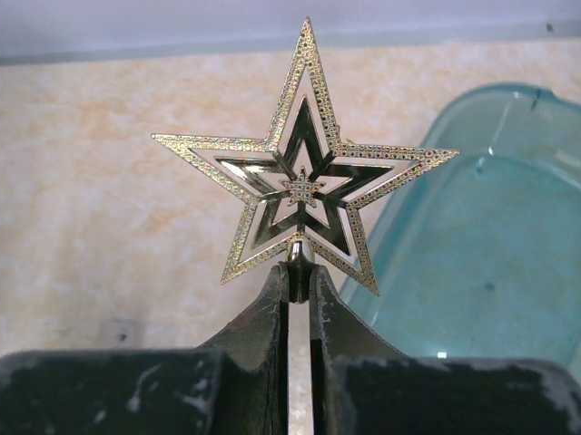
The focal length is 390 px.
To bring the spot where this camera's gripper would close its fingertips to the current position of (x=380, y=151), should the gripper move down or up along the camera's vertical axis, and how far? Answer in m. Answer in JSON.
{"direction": "up", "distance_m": 0.042}

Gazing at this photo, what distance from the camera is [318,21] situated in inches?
21.06

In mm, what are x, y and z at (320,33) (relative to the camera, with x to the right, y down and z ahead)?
(43, -258, 549)

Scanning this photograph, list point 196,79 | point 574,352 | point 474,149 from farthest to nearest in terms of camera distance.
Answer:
point 196,79, point 474,149, point 574,352

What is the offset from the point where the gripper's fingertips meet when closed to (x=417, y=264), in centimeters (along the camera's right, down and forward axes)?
(13.6, 3.0, 27.8)

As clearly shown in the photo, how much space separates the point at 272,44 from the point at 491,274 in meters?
0.419

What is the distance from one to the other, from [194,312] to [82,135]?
0.319 m

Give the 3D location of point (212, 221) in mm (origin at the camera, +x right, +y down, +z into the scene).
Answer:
(-96, 5, 496)

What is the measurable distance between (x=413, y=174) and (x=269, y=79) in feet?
1.502

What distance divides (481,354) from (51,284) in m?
0.524

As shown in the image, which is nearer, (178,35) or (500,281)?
(500,281)

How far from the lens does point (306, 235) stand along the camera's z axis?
13.7cm

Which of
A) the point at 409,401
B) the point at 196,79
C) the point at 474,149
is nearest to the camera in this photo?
the point at 409,401

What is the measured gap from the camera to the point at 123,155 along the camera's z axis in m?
0.555

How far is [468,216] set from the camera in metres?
0.430

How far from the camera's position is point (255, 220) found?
0.472ft

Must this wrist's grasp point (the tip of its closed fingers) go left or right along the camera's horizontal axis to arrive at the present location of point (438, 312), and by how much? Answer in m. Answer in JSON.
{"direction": "right", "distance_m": 0.152}

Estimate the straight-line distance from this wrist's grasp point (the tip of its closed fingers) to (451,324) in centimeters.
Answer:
31.5

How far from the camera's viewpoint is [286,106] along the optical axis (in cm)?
11.8

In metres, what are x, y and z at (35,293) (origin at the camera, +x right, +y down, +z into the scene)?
(-0.328, 0.098, 0.522)

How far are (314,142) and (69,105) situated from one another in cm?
60.3

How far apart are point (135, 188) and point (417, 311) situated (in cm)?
39.0

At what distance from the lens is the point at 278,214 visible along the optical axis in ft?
0.462

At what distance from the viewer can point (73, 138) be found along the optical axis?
0.584 m

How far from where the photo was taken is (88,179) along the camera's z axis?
0.557 m

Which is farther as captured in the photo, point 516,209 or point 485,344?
point 516,209

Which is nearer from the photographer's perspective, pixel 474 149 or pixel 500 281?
pixel 500 281
